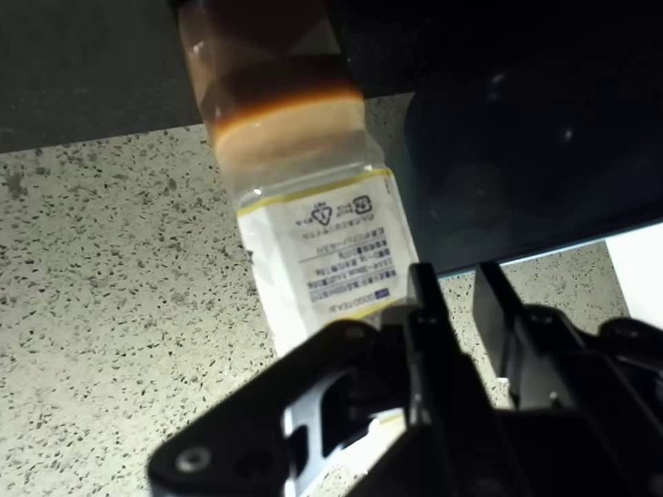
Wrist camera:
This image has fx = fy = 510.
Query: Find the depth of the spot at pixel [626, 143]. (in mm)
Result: 181
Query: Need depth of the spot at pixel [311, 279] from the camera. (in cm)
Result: 14.2
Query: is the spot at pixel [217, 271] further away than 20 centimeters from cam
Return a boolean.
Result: True
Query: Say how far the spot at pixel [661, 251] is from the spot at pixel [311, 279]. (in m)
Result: 0.431
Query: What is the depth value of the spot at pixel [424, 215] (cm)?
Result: 25.7
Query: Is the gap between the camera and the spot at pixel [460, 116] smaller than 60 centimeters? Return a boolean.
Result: True
